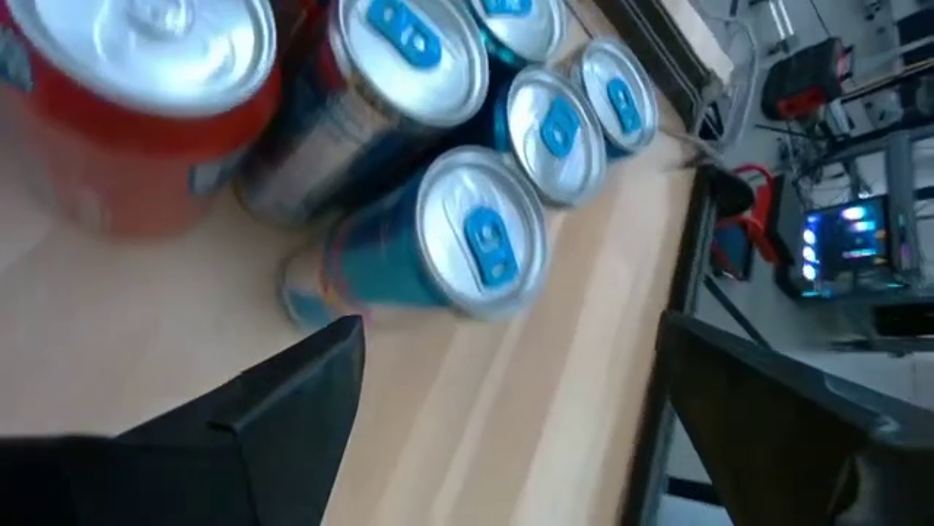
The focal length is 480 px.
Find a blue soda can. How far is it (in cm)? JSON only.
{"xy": [604, 70], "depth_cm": 20.6}
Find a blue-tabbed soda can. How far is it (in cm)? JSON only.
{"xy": [536, 124], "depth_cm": 17.3}
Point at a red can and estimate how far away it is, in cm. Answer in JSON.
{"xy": [140, 88], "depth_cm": 10.8}
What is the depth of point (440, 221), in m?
0.140
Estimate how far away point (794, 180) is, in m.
3.018
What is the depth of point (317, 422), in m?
0.080
